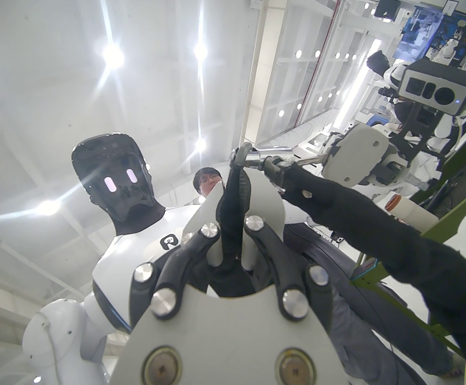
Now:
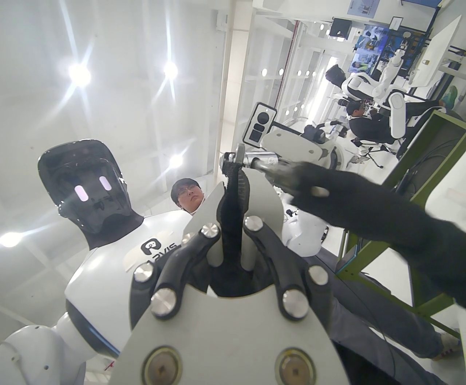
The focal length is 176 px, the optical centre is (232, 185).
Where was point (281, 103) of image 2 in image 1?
[314, 88]
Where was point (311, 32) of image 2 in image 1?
[354, 11]
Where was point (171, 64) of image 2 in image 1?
[201, 45]
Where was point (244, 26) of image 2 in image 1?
[280, 4]
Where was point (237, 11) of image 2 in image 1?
out of view
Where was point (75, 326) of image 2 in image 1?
[99, 305]
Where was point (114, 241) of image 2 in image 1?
[138, 232]
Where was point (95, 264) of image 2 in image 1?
[120, 252]
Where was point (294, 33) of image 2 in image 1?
[335, 12]
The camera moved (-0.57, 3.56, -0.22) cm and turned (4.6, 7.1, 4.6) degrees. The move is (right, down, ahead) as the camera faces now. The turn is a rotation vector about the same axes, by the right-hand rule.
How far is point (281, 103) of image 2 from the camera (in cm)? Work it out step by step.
In image 1: (314, 88)
Lens distortion: small
Corrected for the turn = (314, 88) rotated by (-4.6, -7.1, -4.6) degrees = (279, 105)
Parallax in x = 279 - 281 = -2 px, too small to triangulate
Estimated depth ≈ 718.8 cm
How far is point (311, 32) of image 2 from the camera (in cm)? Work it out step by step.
In image 1: (354, 11)
Lens distortion: too large to triangulate
Estimated depth ≈ 583.8 cm
